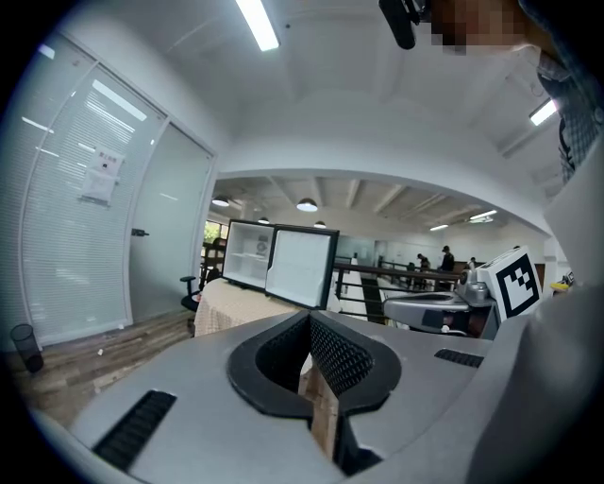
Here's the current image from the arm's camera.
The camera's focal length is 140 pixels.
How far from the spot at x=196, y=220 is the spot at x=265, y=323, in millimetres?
approximately 2260 mm
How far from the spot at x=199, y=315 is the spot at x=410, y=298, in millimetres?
approximately 1033 mm
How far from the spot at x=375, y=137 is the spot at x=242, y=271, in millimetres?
approximately 2248 mm
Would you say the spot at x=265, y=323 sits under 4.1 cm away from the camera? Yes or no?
no
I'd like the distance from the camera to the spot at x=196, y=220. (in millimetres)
approximately 1716 mm
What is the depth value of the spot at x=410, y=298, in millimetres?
approximately 156 mm
